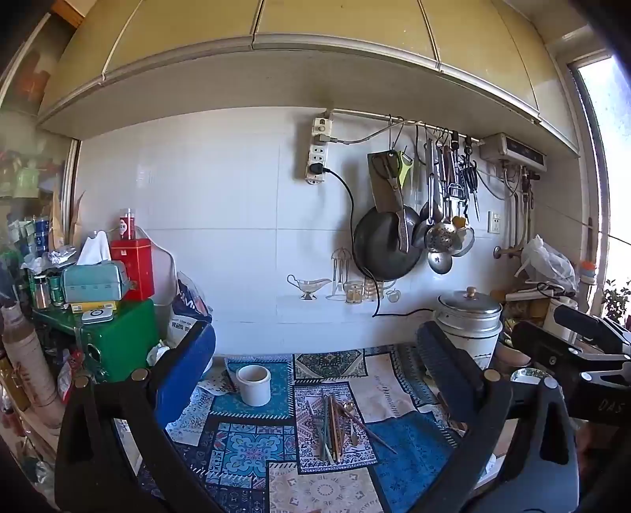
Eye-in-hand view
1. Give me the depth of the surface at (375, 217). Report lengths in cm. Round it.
66 centimetres
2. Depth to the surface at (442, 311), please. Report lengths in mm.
653 millimetres
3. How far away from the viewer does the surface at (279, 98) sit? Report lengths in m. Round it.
0.59 metres
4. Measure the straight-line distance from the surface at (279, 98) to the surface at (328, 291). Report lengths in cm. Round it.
60 centimetres
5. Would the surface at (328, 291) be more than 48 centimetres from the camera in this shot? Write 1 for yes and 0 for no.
1
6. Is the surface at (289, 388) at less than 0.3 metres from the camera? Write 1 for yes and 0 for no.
0
